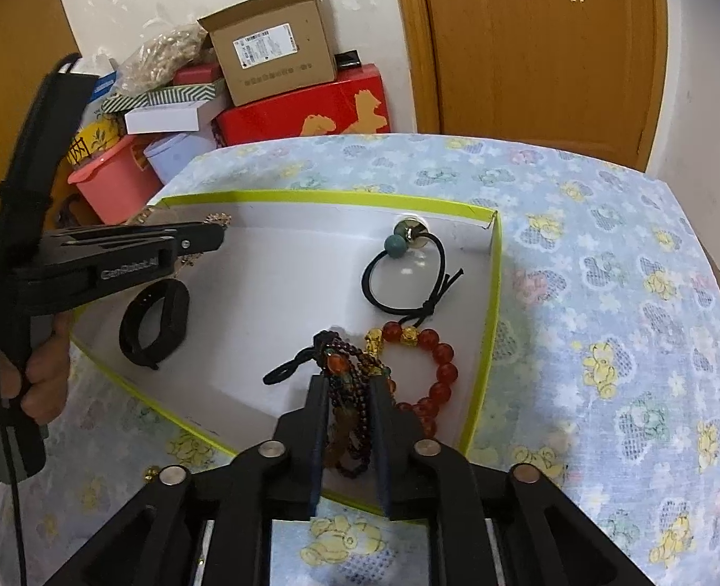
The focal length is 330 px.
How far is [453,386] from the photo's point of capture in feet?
0.440

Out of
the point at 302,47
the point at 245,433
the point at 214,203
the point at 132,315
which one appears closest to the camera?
the point at 245,433

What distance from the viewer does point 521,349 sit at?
14.2cm

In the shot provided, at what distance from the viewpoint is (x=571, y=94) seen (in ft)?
2.185

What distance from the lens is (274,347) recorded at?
0.165m

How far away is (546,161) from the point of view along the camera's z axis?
0.241 m

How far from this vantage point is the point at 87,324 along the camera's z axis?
0.623 feet

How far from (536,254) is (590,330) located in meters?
0.059

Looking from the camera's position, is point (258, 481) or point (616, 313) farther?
point (616, 313)

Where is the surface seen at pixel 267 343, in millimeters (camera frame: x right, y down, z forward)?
(-49, 27, 167)

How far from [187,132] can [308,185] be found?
0.534 m

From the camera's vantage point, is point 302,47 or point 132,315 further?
point 302,47

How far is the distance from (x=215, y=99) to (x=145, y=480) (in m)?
0.733

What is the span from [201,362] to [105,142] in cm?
78.3

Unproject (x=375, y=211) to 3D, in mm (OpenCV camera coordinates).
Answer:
(9, -49, 189)

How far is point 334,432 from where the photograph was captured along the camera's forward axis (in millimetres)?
119

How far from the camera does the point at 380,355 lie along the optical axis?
148 millimetres

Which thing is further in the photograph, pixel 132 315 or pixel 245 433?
pixel 132 315

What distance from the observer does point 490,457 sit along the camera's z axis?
0.114 m

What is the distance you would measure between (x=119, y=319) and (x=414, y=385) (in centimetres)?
22.3

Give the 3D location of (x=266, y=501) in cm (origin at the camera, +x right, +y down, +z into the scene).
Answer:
(-2.0, 4.6, 5.9)

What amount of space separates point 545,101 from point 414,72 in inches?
15.33

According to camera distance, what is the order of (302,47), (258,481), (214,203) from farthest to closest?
(302,47), (214,203), (258,481)
